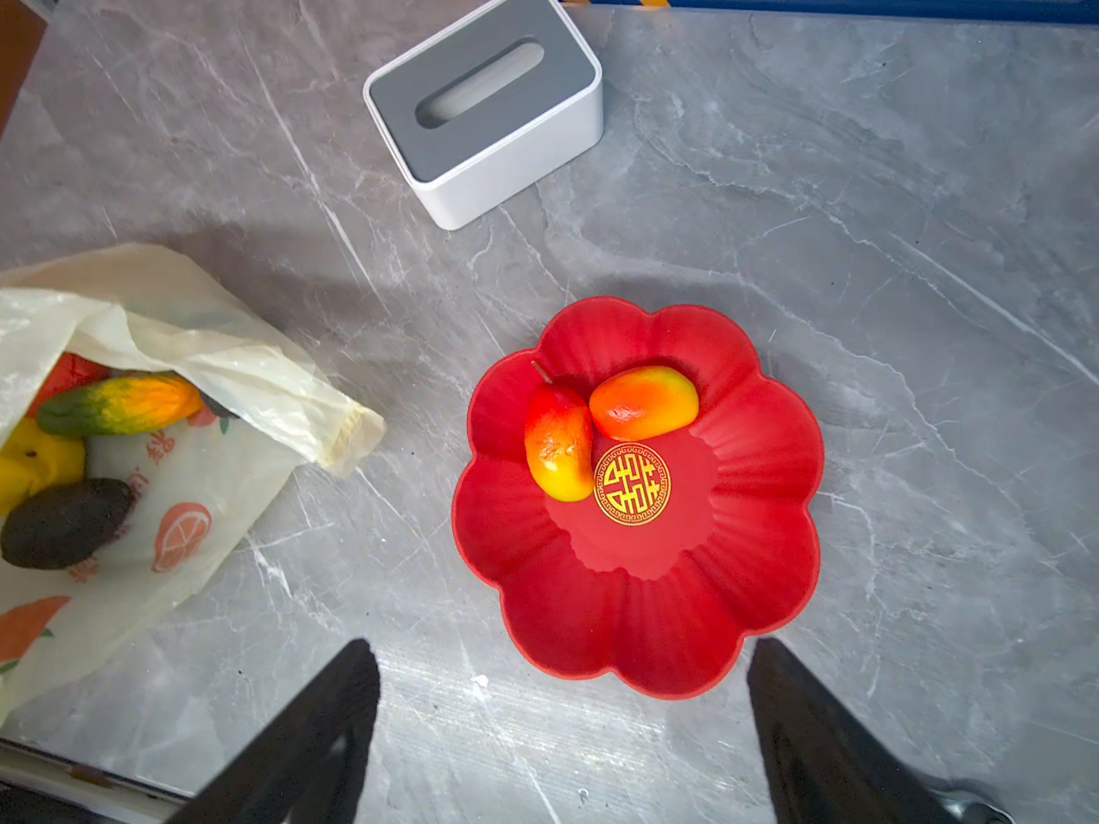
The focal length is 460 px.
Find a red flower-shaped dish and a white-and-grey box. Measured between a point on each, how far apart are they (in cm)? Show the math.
Red flower-shaped dish: at (641, 627), depth ≈ 32.1 cm
White-and-grey box: at (484, 106), depth ≈ 37.7 cm
Offset in the image plane ≈ 39.0 cm
Depth offset = 37.7 − 32.1 = 5.6 cm
Distance = √(offset in the image plane² + depth offset²) = √(39.0² + 5.6²) = 39.4 cm
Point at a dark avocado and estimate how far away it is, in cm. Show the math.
Location: (66, 522)
Edge pixels: (58, 486), (79, 562)
Apparent size = √((79 − 58)² + (562 − 486)²) = 79 px
Physical size ≈ 6.0 cm
Distance = focal length × physical size ÷ apparent size = 460 × 6.0 ÷ 79 = 34.9 cm
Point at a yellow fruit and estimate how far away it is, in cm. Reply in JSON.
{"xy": [27, 463], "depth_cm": 37.7}
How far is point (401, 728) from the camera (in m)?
0.350
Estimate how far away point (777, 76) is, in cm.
42.2
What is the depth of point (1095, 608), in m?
0.319
